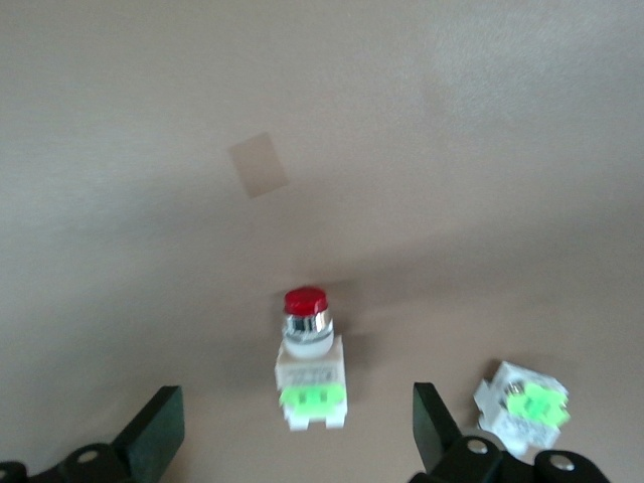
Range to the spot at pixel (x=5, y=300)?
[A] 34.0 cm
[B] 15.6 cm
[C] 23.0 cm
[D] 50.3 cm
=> [C]
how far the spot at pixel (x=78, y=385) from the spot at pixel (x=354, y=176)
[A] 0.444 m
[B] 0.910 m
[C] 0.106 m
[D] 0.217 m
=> [D]
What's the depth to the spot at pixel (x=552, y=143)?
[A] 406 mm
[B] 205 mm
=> [B]
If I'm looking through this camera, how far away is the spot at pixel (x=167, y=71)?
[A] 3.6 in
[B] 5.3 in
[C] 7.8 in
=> [C]
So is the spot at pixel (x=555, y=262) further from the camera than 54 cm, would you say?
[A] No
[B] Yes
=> [A]
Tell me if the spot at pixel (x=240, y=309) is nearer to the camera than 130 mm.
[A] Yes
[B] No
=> [B]
